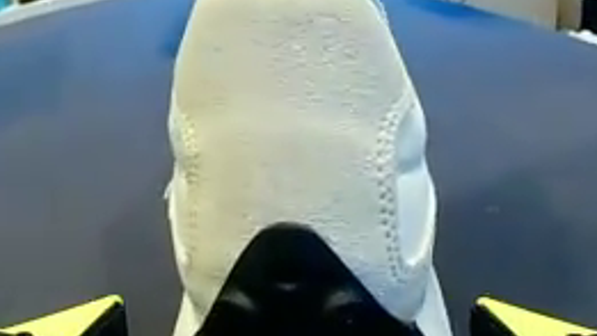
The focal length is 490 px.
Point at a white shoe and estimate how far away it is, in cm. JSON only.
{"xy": [293, 110], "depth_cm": 8.8}
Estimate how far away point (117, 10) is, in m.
0.819
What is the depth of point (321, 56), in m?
0.087
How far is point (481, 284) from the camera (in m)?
0.171
